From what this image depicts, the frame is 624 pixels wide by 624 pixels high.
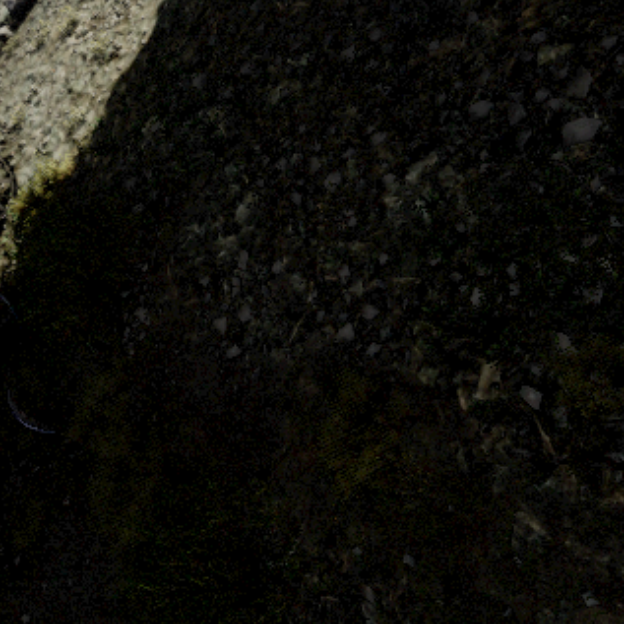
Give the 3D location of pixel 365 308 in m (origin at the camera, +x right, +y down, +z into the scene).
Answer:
(0.41, -0.06, 5.31)

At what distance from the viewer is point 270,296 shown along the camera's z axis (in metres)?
5.88

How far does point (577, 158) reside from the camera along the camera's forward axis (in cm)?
473

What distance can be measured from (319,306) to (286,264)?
581 millimetres

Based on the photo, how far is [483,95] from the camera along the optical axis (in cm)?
527

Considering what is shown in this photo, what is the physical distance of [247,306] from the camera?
5.97 meters

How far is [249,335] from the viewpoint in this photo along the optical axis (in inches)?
229

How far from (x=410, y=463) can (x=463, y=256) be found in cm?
155

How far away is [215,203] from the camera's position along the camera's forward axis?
6.59m

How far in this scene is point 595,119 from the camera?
471cm

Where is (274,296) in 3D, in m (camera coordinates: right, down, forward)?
(-0.37, -0.17, 5.86)

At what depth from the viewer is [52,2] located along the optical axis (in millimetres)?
10234

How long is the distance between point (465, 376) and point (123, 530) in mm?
3250

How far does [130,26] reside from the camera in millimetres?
8559

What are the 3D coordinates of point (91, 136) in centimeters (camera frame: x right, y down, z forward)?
(-309, -246, 825)

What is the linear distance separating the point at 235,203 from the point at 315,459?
106 inches
